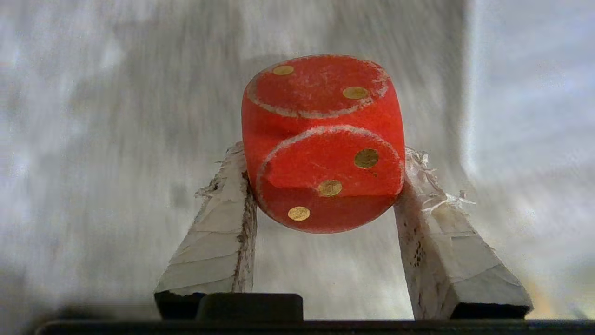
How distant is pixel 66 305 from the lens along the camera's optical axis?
0.35 m

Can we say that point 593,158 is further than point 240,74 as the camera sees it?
Yes

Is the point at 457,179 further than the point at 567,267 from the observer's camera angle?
No

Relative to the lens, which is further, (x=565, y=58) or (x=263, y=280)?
(x=263, y=280)

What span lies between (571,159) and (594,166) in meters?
0.03

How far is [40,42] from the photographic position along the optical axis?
16.5 cm

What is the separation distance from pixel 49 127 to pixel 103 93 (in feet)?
0.17

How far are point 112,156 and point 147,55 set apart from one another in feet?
0.28

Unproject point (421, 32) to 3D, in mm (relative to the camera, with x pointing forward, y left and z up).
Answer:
(168, -70, 77)

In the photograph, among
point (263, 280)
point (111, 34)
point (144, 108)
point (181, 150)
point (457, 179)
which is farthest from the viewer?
point (263, 280)

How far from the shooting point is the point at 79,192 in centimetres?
23.9

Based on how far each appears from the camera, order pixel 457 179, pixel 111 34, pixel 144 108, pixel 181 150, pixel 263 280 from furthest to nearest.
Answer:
pixel 263 280
pixel 457 179
pixel 181 150
pixel 144 108
pixel 111 34

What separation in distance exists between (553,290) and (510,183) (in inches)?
8.96

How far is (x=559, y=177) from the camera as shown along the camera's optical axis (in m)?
0.24

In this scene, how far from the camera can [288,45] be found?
171 mm

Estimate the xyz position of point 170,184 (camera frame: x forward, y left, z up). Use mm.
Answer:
(236, 101, -12)

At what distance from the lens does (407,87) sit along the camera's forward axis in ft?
0.62

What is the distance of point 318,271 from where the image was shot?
1.059ft

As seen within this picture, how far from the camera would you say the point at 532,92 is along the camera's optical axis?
0.19 meters

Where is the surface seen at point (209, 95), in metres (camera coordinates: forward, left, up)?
(0.189, 0.056, 0.047)

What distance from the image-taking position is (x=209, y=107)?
7.64 inches

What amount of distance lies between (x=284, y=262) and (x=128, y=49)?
0.764 feet

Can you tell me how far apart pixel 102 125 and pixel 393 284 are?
0.33 meters
